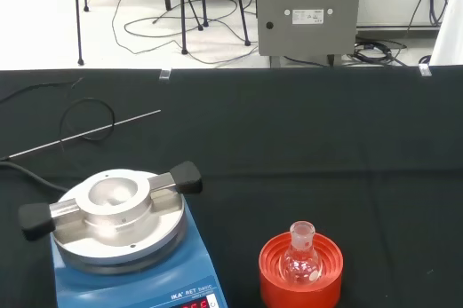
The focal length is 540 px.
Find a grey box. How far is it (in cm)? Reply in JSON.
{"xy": [291, 29], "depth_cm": 240.4}
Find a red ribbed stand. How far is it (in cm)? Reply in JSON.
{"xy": [295, 302], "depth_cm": 58.4}
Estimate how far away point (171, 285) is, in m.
0.568
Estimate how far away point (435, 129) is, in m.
0.899
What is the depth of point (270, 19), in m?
2.379
